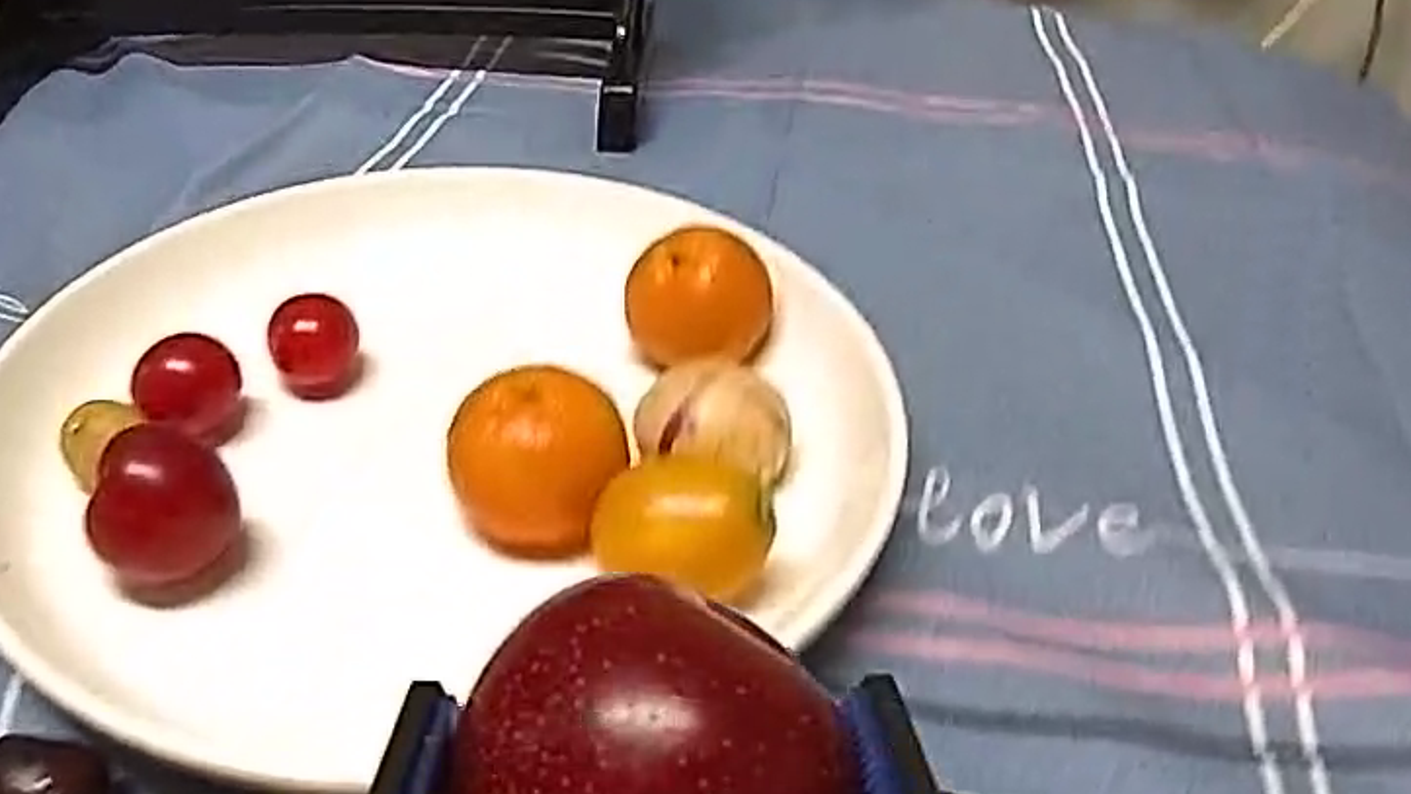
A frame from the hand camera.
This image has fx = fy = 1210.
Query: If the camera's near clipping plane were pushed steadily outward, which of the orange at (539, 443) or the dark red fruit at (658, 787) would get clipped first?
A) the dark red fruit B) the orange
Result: A) the dark red fruit
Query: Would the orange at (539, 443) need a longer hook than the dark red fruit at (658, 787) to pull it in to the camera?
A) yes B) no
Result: A) yes
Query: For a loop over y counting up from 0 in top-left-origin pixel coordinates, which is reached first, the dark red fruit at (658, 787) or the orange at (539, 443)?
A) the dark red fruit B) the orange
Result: B) the orange
